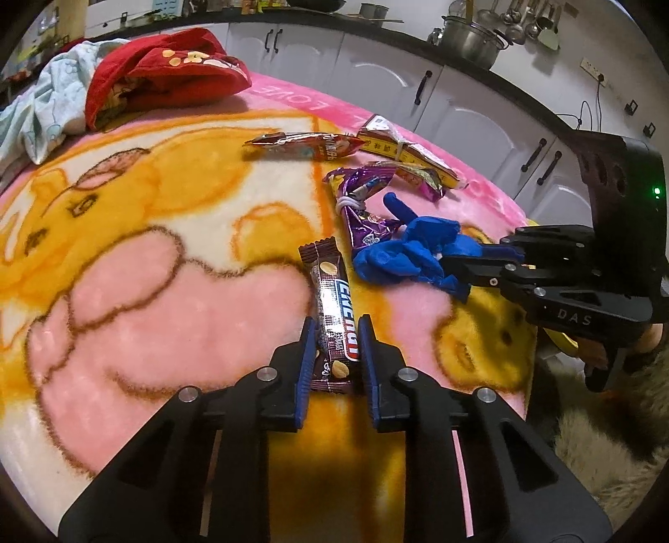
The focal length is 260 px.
Prompt: How far away from the viewer does the brown snack bar wrapper at (330,301) sit? No need to be exact.
Response: Roughly 12 centimetres.

Prompt: Taking depth into account, what's the distance between pixel (445,100) and the brown snack bar wrapper at (330,301)? No need to be exact.
Response: Roughly 79 centimetres.

Prompt: What distance is pixel (445,100) from the camera at? No need to be exact.
Response: Roughly 61 centimetres.

